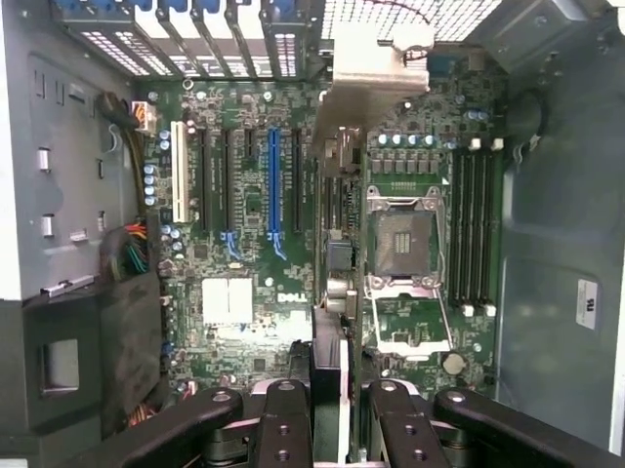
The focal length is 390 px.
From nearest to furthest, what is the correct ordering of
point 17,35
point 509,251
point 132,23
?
point 17,35 → point 132,23 → point 509,251

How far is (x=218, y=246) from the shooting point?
345mm

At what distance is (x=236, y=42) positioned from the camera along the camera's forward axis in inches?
10.26

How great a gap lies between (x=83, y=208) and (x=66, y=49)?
101 millimetres

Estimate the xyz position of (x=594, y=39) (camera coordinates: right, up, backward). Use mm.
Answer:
(164, 115, -220)

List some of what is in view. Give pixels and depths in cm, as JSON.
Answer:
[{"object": "green printed circuit board", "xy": [244, 342], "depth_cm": 35.4}]

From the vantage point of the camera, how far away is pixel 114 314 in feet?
0.829

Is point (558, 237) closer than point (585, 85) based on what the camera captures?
No

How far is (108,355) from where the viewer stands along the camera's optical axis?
0.809 ft

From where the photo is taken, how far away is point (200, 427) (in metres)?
0.088

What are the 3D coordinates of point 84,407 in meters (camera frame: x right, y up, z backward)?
(-0.138, -0.102, -0.230)

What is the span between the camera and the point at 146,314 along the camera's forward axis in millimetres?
300

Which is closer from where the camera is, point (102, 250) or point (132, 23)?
point (132, 23)

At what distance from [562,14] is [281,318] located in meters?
0.294

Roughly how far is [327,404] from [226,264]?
0.805 ft

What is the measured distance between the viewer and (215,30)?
0.242 meters

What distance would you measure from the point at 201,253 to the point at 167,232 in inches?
1.37

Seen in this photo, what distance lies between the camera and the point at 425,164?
34.0 cm
